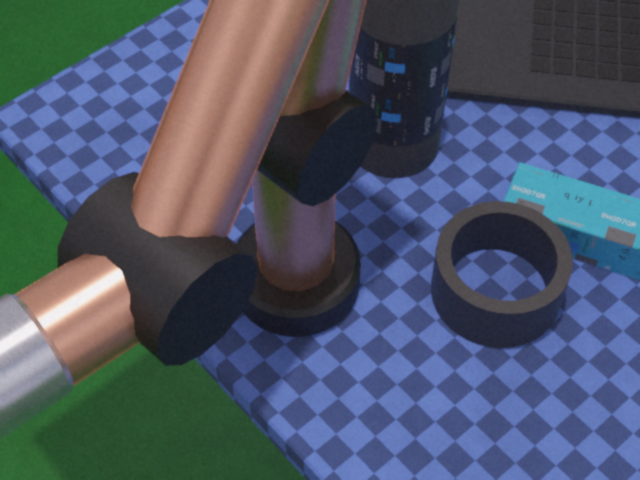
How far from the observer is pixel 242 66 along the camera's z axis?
0.555 meters

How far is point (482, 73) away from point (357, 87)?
15.8 centimetres

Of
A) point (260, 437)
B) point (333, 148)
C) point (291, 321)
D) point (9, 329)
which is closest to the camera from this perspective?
point (9, 329)

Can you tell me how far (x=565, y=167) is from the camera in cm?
91.6

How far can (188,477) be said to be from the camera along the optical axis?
1600mm

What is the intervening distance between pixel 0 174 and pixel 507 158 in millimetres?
1209

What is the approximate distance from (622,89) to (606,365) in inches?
10.24

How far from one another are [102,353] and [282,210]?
196 millimetres

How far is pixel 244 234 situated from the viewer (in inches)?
32.92

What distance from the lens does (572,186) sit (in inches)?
33.76

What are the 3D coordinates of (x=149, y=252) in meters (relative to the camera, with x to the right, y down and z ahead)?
(-0.085, 0.006, 0.567)

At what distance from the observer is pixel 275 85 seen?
1.852 ft

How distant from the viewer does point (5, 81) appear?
203.4cm

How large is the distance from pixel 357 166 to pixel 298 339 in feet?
0.547

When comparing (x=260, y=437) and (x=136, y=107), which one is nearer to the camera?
(x=136, y=107)

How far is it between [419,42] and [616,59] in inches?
10.18

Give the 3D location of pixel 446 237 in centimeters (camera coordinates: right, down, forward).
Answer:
(9.1, -0.2, 81.7)

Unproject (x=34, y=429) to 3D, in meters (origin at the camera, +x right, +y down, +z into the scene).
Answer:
(-0.414, 0.275, 1.642)

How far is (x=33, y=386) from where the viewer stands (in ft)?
1.800

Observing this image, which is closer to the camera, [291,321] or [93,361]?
[93,361]

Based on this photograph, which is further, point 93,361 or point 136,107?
point 136,107

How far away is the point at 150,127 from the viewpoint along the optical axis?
0.940m

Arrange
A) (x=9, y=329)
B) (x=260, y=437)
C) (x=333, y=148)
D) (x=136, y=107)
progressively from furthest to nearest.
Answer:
(x=260, y=437) > (x=136, y=107) > (x=333, y=148) > (x=9, y=329)
